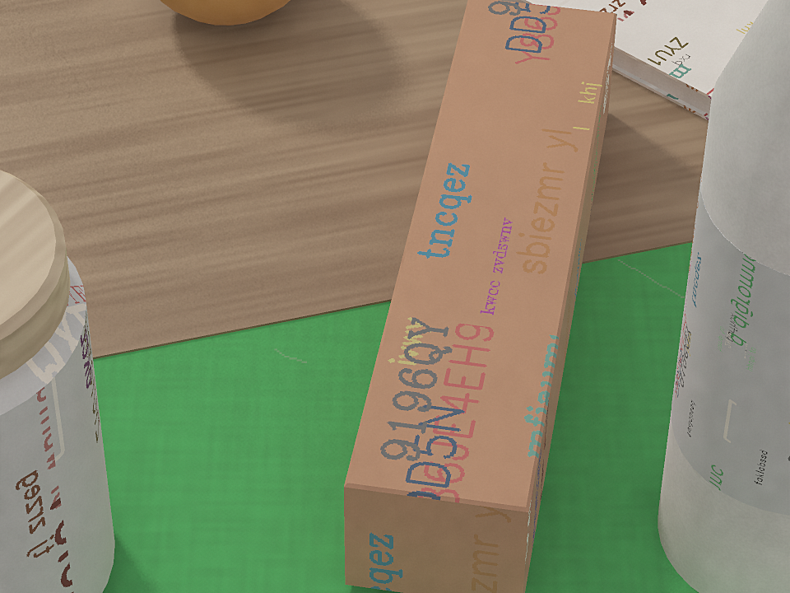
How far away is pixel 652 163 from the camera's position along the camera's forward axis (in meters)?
0.70

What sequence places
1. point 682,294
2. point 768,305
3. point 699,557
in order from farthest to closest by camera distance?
point 682,294, point 699,557, point 768,305

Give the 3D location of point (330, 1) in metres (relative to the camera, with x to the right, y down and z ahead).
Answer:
(-0.021, -0.096, 0.759)

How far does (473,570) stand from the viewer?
571mm

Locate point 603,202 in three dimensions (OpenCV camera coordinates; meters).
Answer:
(0.062, -0.028, 0.689)

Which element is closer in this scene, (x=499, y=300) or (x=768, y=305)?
(x=768, y=305)

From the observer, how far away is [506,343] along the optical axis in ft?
1.94

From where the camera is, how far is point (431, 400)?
578 millimetres

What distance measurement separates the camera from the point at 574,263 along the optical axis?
0.63m

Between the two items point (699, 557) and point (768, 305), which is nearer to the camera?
point (768, 305)

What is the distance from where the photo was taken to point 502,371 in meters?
0.58

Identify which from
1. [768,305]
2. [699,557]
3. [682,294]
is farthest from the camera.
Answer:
[682,294]

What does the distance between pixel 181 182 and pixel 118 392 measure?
8.6 cm

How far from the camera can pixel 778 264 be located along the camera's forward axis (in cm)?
50.1

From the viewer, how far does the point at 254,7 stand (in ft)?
2.38

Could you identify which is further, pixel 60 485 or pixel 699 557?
pixel 699 557

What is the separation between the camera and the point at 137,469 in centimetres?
61.3

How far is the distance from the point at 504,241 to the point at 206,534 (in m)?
0.11

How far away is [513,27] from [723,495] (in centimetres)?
18.7

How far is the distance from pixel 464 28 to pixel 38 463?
0.737ft

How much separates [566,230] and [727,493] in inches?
3.93

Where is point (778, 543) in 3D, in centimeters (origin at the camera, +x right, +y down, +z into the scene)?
(9.2, 5.9, 55.9)

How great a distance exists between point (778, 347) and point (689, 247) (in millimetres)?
163
